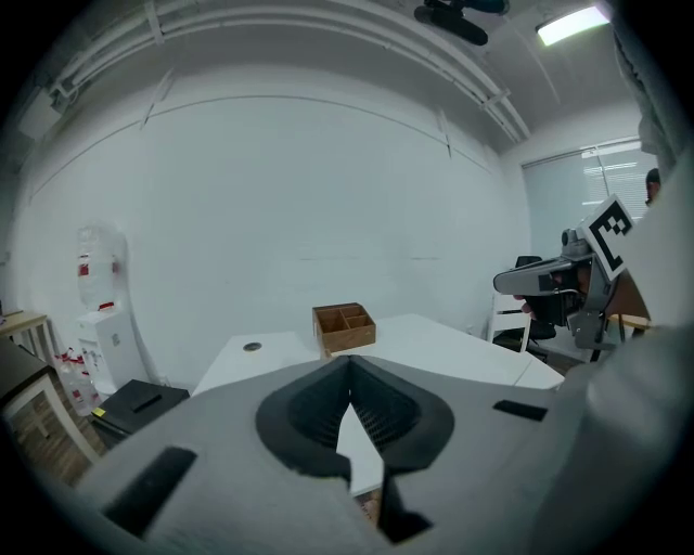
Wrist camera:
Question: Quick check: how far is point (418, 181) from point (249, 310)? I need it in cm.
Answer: Just about 138.0 cm.

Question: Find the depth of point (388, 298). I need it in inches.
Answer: It's 40.6 in away.

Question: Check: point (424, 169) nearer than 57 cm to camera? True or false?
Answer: false

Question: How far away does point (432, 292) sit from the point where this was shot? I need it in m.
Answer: 1.159 m or so.

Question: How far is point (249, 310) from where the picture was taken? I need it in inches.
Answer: Maybe 30.2 in.

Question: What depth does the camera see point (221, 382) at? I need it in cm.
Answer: Depth: 32.0 cm.

